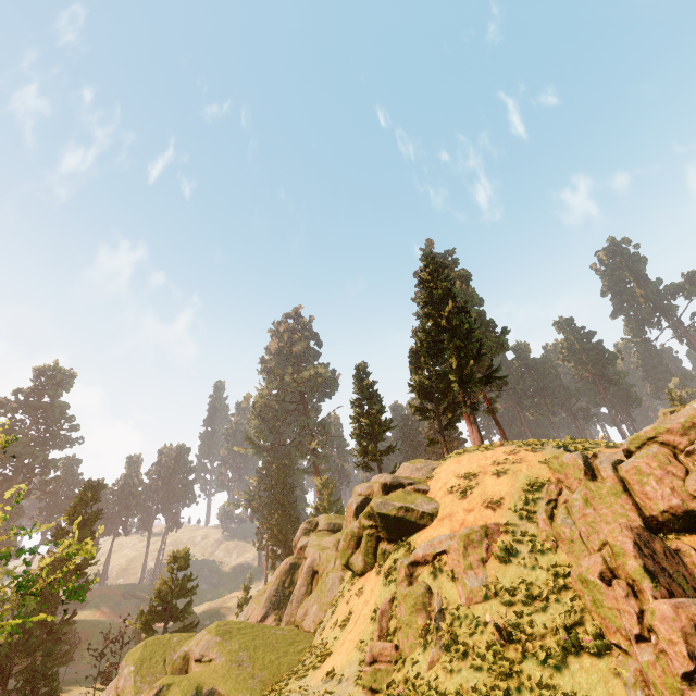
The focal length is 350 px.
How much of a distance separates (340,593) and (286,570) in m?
12.7

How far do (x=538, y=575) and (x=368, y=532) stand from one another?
8416mm

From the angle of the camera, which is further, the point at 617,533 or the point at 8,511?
the point at 8,511

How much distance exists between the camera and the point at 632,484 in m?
10.7

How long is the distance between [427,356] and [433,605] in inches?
648

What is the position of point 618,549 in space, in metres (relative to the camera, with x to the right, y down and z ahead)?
(6.75, 5.04, 8.69)

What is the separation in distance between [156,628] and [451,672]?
270 ft

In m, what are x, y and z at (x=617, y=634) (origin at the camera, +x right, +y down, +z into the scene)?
(6.00, 6.39, 7.76)

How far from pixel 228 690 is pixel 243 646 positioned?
2.69m

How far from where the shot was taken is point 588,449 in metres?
14.1

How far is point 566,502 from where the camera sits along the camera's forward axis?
1199cm

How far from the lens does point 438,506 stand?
50.0 feet

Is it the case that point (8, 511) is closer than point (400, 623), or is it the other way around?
point (400, 623)

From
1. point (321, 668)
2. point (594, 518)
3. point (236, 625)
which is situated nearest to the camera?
point (594, 518)

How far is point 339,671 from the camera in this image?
12.7m

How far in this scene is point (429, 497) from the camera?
16109mm

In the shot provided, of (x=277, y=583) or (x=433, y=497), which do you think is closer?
(x=433, y=497)

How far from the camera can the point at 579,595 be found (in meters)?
9.25

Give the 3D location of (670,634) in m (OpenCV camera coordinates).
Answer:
(6.07, 5.40, 6.55)

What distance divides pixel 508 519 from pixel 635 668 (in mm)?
5471

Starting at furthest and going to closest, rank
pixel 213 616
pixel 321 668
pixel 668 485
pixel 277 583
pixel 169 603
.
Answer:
pixel 213 616, pixel 169 603, pixel 277 583, pixel 321 668, pixel 668 485

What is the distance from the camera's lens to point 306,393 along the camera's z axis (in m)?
72.6

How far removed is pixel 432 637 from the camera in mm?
10867
